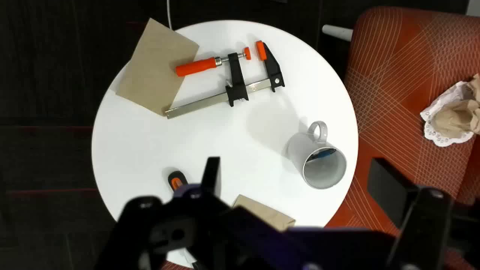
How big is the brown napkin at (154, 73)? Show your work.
Real size ≈ 16.2 cm
Endpoints: (139, 104), (174, 32)
Size in pixels = √((174 − 139)² + (104 − 32)²) = 80 px
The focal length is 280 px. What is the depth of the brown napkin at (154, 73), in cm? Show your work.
Distance from the camera = focal length × real size / size in pixels = 280 × 16.2 / 80 = 56.7 cm
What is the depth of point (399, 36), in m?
0.897
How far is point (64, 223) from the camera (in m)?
1.398
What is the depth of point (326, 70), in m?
0.603
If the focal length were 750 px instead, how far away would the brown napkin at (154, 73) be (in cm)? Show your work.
Distance from the camera = focal length × real size / size in pixels = 750 × 16.2 / 80 = 151.9 cm
